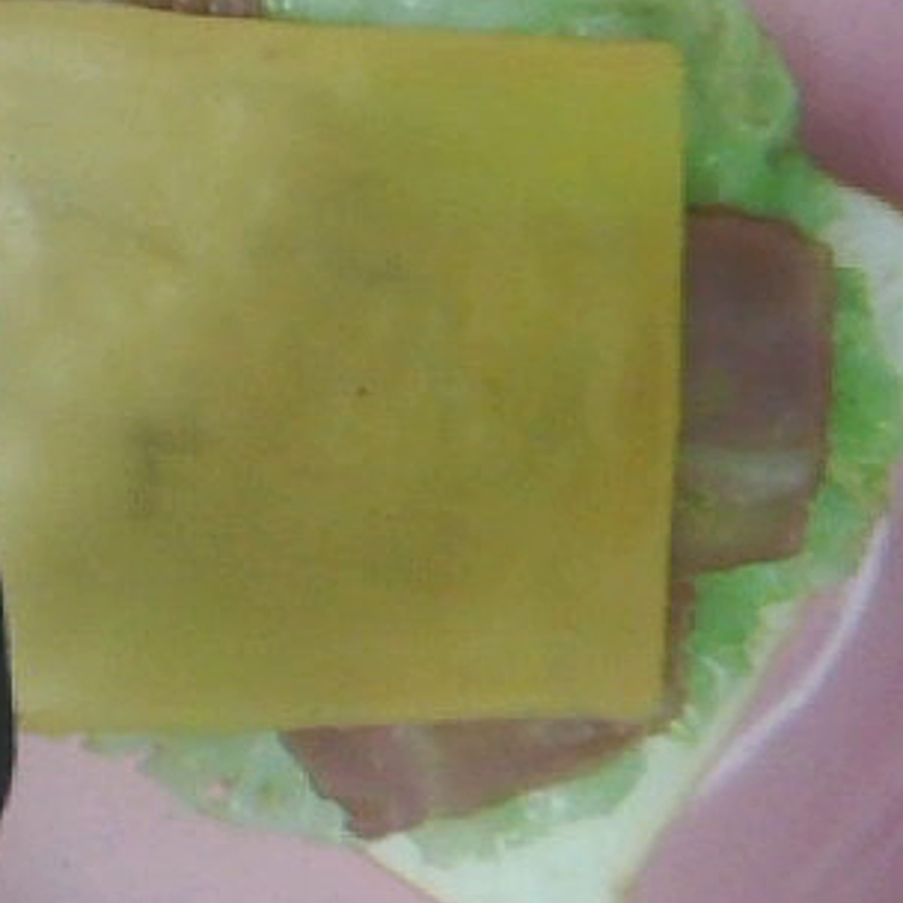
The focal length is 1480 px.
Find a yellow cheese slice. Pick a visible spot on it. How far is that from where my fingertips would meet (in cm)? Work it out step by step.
Where the fingertips would meet: pixel (579, 678), depth ≈ 12.0 cm
Yellow cheese slice: pixel (283, 322), depth ≈ 15.8 cm
Ahead = object depth - fingertip depth = 15.8 - 12.0 = 3.8 cm
Right of the fingertips ≈ -3.1 cm
Down from the fingertips ≈ -2.8 cm
Total distance = sqrt(ahead^2 + right^2 + down^2) = sqrt(3.8^2 + (-3.1)^2 + (-2.8)^2) = 5.6 cm
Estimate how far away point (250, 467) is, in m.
0.158
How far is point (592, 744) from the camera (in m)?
0.180
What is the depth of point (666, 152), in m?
0.167
